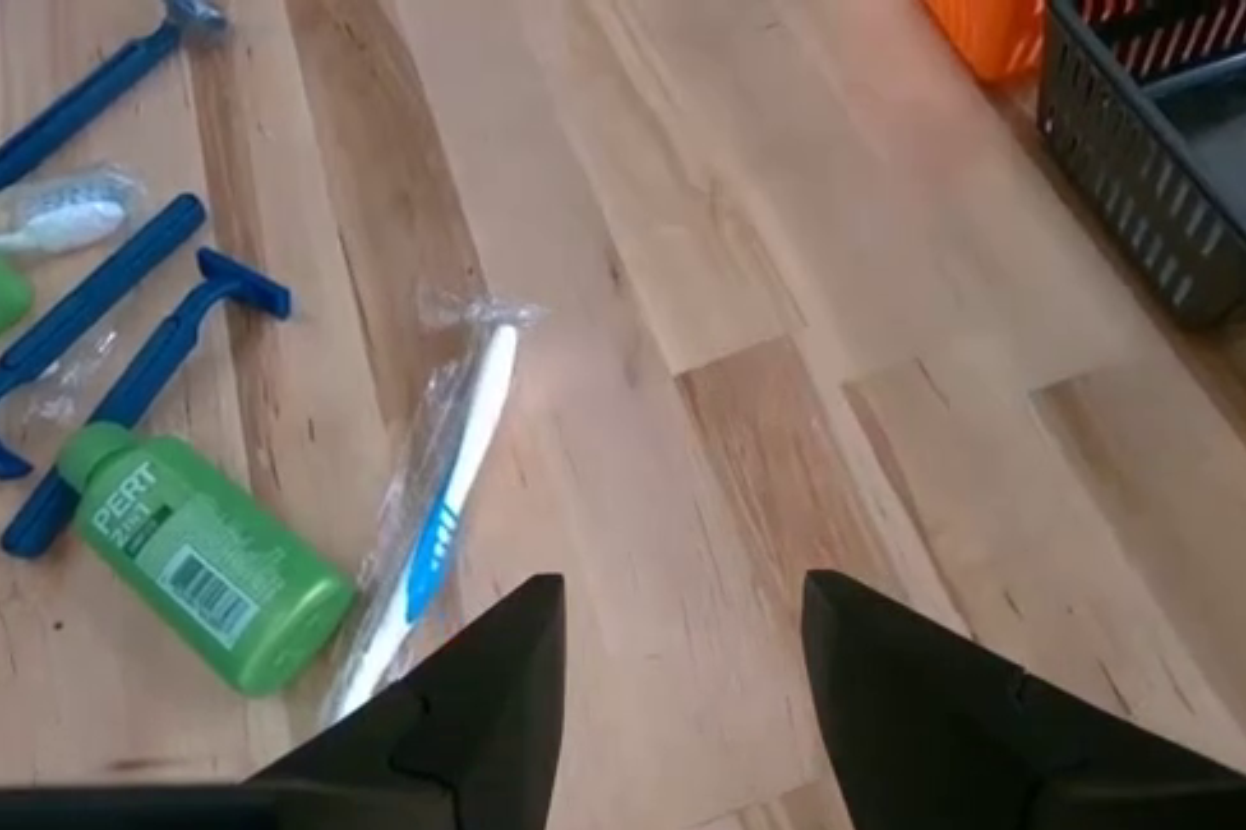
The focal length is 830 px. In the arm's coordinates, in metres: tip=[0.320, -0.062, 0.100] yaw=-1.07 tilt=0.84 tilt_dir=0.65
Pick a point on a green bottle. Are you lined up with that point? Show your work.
Green bottle: pixel (195, 555)
Where the gripper would land if lowered vertically: (732, 727)
Offset right in the image ≈ -0.138 m
Offset up in the image ≈ 0.042 m
Image right, in the arm's axes = (cos(yaw), sin(yaw)) = (cos(-1.07), sin(-1.07)) = (0.480, -0.877)
Image up, in the arm's axes = (-sin(yaw), cos(yaw)) = (0.877, 0.480)
Move = offset right × image right + offset up × image up = -0.138 × (0.480, -0.877) + 0.042 × (0.877, 0.480) = (-0.029, 0.141) m
Goal = tip + move = (0.320, -0.062) + (-0.029, 0.141) = (0.291, 0.079) m
Length of the move = √((-0.029)² + 0.141²) = 0.144 m
Lined up (within 0.02 m)? 0.144 ≥ 0.02, so no
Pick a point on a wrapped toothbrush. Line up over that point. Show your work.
Wrapped toothbrush: pixel (435, 512)
Where the gripper would land if lowered vertically: (732, 727)
Offset right in the image ≈ -0.078 m
Offset up in the image ≈ 0.057 m
Image right, in the arm's axes = (cos(yaw), sin(yaw)) = (cos(-1.07), sin(-1.07)) = (0.480, -0.877)
Image up, in the arm's axes = (-sin(yaw), cos(yaw)) = (0.877, 0.480)
Move = offset right × image right + offset up × image up = -0.078 × (0.480, -0.877) + 0.057 × (0.877, 0.480) = (0.013, 0.096) m
Goal = tip + move = (0.320, -0.062) + (0.013, 0.096) = (0.333, 0.034) m
Length of the move = √(0.013² + 0.096²) = 0.097 m
Lined up already (within 0.02 m)? 0.097 ≥ 0.02, so no
